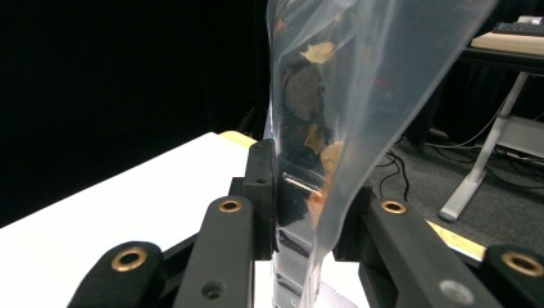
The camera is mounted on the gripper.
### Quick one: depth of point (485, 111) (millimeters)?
1525 mm, roughly.

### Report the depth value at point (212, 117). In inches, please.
Roughly 60.5 in from the viewpoint.

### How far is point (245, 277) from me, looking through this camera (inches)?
Roughly 2.1 in from the viewpoint.

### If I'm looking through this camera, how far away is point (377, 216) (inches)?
I'd say 2.8 in.

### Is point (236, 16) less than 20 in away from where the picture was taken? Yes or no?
no

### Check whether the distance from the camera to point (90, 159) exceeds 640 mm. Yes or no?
yes

